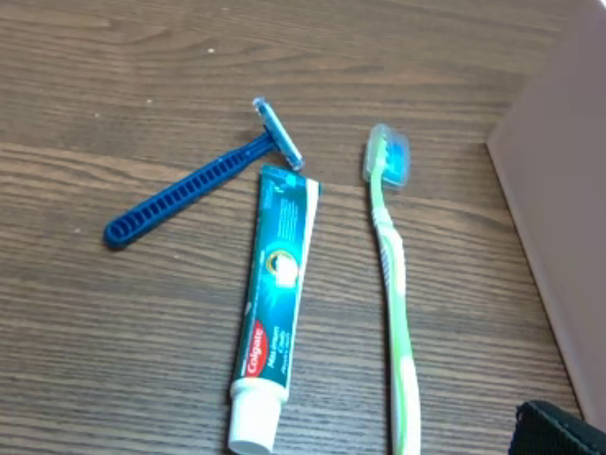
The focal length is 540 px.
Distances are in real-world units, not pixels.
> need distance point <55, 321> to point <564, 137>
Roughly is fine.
25 cm.
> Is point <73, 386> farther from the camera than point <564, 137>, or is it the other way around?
Point <564, 137>.
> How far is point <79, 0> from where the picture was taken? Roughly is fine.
35 cm.
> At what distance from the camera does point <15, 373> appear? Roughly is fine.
19 cm.
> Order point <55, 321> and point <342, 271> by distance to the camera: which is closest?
Point <55, 321>.
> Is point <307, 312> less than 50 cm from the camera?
Yes.
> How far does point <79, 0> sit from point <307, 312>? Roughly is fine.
27 cm.
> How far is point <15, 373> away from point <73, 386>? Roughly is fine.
2 cm.
